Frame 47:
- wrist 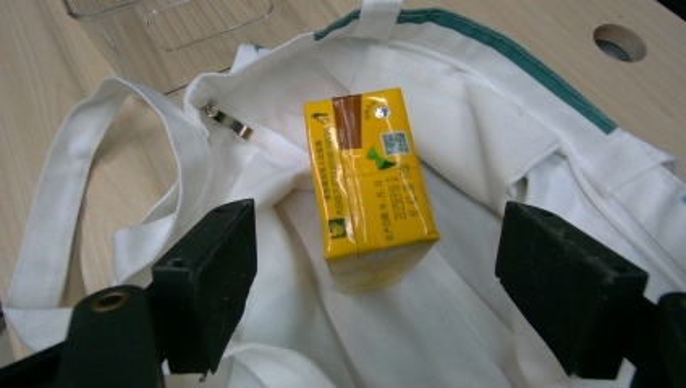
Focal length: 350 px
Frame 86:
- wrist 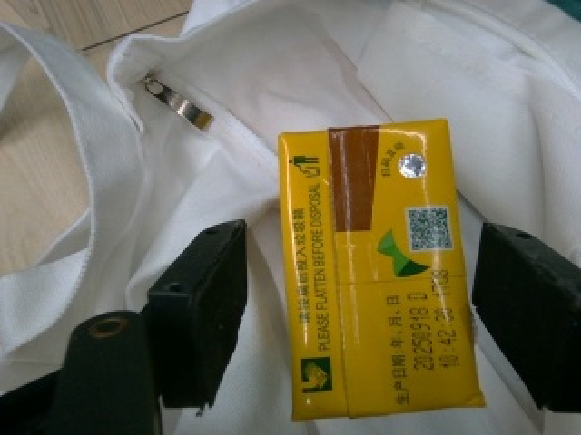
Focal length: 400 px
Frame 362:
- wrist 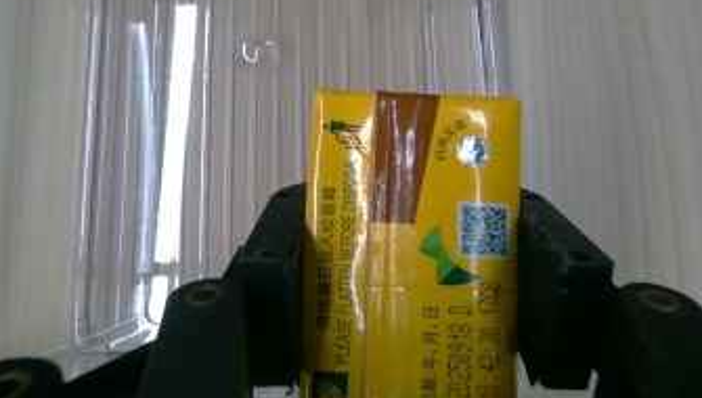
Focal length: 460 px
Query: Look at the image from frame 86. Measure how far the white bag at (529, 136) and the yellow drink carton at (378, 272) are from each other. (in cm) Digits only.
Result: 13.0
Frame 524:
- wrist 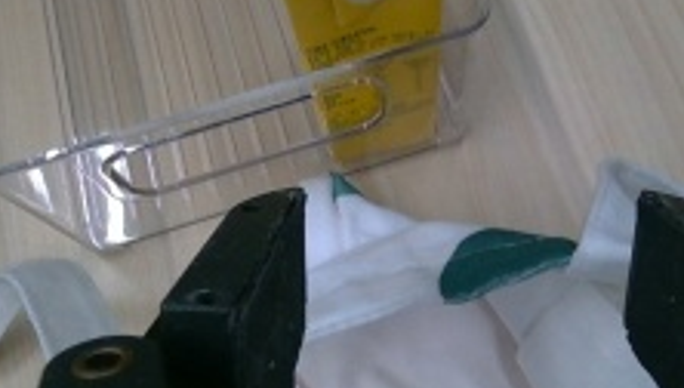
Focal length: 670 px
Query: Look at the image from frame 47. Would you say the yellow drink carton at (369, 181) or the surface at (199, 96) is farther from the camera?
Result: surface at (199, 96)
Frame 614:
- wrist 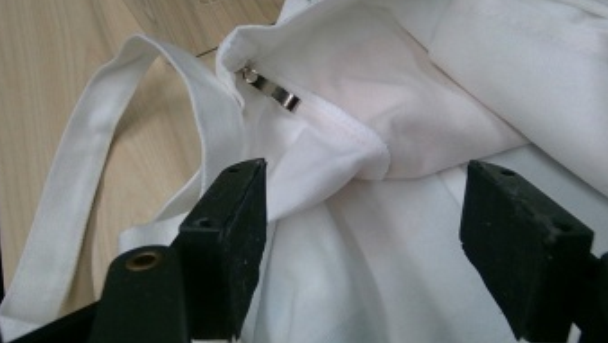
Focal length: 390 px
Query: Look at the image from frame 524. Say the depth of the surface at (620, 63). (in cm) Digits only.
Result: 26.6
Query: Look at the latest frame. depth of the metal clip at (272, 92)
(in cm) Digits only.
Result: 20.2
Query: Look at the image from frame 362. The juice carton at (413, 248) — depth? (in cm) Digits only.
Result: 6.8
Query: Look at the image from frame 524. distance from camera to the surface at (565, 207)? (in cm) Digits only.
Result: 24.6
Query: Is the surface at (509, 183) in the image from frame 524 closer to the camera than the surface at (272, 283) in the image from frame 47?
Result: no
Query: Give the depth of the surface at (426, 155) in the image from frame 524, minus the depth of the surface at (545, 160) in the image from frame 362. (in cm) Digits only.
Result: 5.8
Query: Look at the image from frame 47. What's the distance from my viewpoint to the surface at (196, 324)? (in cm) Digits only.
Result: 6.6
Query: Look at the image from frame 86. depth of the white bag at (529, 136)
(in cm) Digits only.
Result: 16.6
